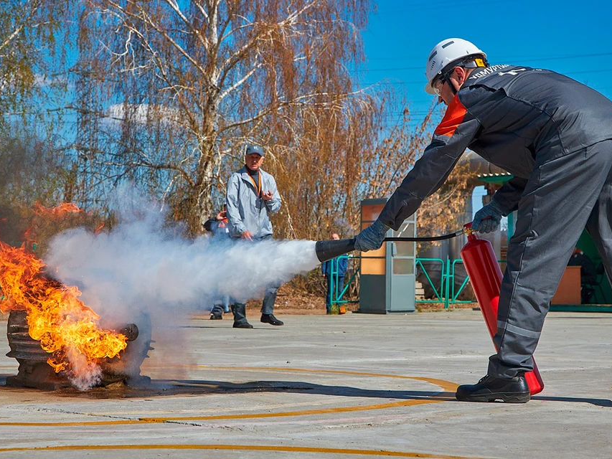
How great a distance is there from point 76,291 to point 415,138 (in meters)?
20.6

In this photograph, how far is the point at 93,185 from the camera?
1976 centimetres

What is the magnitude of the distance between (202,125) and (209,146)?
84 centimetres

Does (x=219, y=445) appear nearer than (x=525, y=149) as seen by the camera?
Yes

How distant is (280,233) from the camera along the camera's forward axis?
2144 centimetres

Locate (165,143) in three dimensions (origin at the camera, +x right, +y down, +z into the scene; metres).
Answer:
(-3.27, -2.01, 20.43)

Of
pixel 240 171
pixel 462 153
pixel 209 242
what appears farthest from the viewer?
pixel 240 171

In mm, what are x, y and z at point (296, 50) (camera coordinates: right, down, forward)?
(-231, -4427, 21689)

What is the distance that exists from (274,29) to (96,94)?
14.6 ft

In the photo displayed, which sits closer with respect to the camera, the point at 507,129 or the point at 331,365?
the point at 507,129

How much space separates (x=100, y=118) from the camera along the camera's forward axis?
20.4m

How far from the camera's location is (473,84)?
497 centimetres

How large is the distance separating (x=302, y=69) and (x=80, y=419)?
18358mm

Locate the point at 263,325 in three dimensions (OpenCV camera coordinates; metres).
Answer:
(-0.61, 1.39, 12.71)

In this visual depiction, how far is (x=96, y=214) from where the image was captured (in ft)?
40.2

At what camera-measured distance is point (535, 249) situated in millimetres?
4762

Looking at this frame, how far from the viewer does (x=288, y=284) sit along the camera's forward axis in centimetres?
2230

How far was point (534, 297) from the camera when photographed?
15.6ft

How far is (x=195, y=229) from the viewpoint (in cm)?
1975

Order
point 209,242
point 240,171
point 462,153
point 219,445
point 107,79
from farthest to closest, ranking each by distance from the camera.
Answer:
point 107,79
point 240,171
point 209,242
point 462,153
point 219,445

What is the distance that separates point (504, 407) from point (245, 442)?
5.84ft

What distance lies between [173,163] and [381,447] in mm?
17399

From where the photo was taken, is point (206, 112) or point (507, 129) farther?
point (206, 112)
